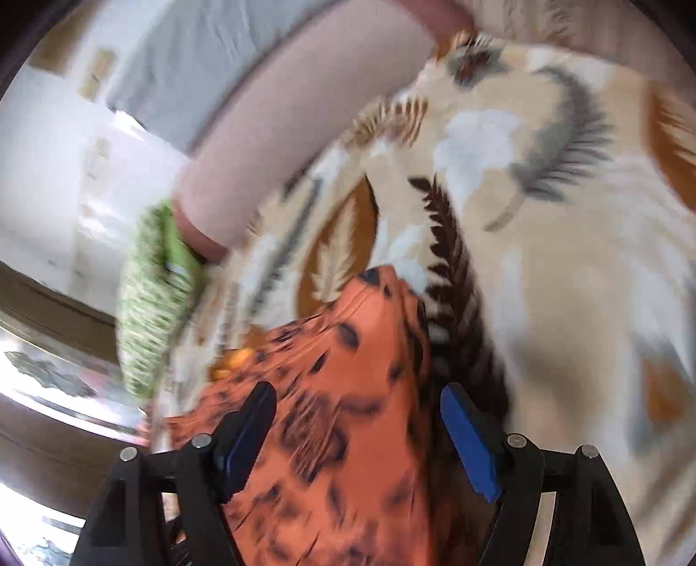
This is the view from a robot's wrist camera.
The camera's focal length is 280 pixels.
Work out how far the point at (418,316) is from the camera's viewpoint. Give it in metres.

0.176 m.

How far away from the viewer does the point at (483,152) sit, in metres?

0.195 m.

the depth at the point at (255,360), in metres?

0.291 m.

Where along the depth axis is the point at (231,489), counting from the camera, in metres?

0.058 m.

Do you think the point at (314,232) or the point at (392,448) is closer to the camera?

The point at (392,448).

What distance separates the point at (258,482) from the camera, in metres?

0.196 m.

